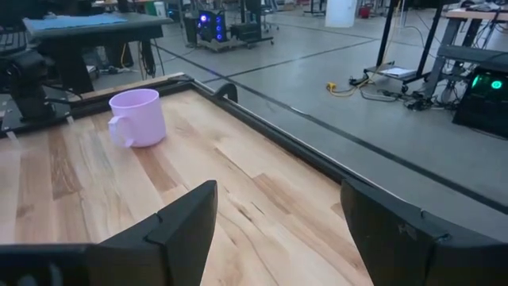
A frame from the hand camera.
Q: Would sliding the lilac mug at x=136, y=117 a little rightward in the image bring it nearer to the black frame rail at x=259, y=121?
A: yes
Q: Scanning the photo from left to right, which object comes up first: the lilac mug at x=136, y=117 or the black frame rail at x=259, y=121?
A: the lilac mug
